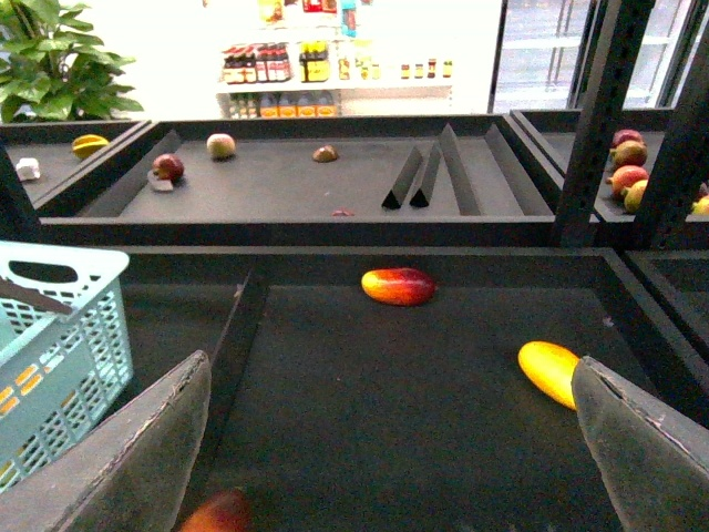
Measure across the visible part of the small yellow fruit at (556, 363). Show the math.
True size ≈ 6.6 cm
Endpoints: (542, 390), (565, 348)
Size in the image = sqrt((565 - 542)^2 + (390 - 348)^2) = 48 px
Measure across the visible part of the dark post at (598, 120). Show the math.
True size ≈ 5.2 cm
Endpoints: (581, 116), (616, 126)
Size in the image = sqrt((616 - 581)^2 + (126 - 116)^2) = 36 px
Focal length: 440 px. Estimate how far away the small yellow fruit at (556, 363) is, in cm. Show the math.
Depth = focal length * true size / size in the image = 440 * 6.6 / 48 = 60.5 cm
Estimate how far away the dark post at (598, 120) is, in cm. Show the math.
Depth = focal length * true size / size in the image = 440 * 5.2 / 36 = 63.6 cm
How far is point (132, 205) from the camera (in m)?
1.114
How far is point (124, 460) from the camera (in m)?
0.068
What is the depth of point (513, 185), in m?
1.135
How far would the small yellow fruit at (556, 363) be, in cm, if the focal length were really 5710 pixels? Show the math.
Depth = focal length * true size / size in the image = 5710 * 6.6 / 48 = 785.1 cm
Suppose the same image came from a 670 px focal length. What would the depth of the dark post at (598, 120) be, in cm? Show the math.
Depth = focal length * true size / size in the image = 670 * 5.2 / 36 = 96.8 cm
